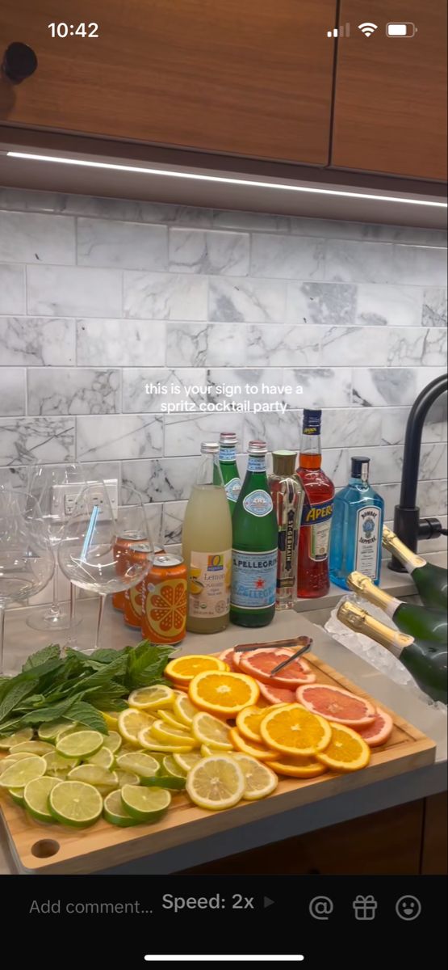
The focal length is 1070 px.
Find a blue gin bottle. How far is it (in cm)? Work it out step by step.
Pixel: (356, 528)
Opposite edges: (347, 588), (362, 457)
Apparent size = sqrt((362 - 347)**2 + (588 - 457)**2) = 132 px
Real size ~ 21.9 cm
Depth = focal length * real size / apparent size = 1070 * 21.9 / 132 = 177.5 cm
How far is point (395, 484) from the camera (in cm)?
198.7
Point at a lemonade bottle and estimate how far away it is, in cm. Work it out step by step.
Pixel: (207, 547)
Opposite edges: (207, 442), (207, 632)
Apparent size = 632 - 442 = 190 px
Real size ~ 28.1 cm
Depth = focal length * real size / apparent size = 1070 * 28.1 / 190 = 158.2 cm
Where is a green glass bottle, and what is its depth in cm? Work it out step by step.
Pixel: (253, 546)
Opposite edges: (251, 626), (257, 441)
Apparent size = sqrt((257 - 251)**2 + (626 - 441)**2) = 185 px
Real size ~ 27.7 cm
Depth = focal length * real size / apparent size = 1070 * 27.7 / 185 = 160.2 cm
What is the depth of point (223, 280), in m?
1.752
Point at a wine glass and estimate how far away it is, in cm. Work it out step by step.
Pixel: (56, 517)
Opposite edges: (52, 630), (57, 465)
Apparent size = sqrt((57 - 52)**2 + (630 - 465)**2) = 165 px
Real size ~ 25.5 cm
Depth = focal length * real size / apparent size = 1070 * 25.5 / 165 = 165.4 cm
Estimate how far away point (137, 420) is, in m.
1.718
